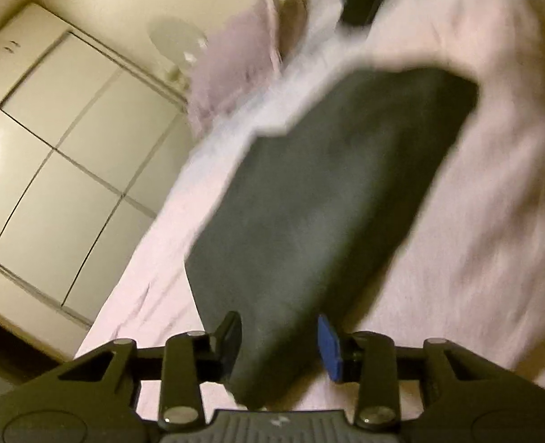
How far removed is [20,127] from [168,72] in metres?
1.191

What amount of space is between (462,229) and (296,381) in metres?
0.143

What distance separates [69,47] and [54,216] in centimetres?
139.9

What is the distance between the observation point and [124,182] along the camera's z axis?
215.8 centimetres

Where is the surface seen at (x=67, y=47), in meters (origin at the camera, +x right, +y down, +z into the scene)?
(-1.651, -1.424, 2.055)

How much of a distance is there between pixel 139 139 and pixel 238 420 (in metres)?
2.481

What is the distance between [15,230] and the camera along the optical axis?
1.721 metres

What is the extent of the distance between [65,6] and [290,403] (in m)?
3.028

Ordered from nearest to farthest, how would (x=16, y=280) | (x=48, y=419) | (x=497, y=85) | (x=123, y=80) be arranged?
(x=48, y=419) → (x=497, y=85) → (x=16, y=280) → (x=123, y=80)

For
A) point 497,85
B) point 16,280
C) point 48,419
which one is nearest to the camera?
point 48,419

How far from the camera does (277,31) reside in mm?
1029

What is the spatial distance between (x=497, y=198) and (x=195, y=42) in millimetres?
2212

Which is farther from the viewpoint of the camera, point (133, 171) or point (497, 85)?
point (133, 171)

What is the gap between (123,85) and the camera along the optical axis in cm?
224.9

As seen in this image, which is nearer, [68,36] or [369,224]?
[369,224]

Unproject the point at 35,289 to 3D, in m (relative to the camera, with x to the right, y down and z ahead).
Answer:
(-1.536, 0.411, 1.730)

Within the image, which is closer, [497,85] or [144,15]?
[497,85]

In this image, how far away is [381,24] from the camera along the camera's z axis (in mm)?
466

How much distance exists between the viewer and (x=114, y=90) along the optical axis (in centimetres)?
221.2

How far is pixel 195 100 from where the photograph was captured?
1.388 m

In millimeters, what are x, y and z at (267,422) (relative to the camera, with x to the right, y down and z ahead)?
(-1, 41, 60)

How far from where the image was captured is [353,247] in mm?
202

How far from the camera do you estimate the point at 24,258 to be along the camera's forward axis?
5.649ft
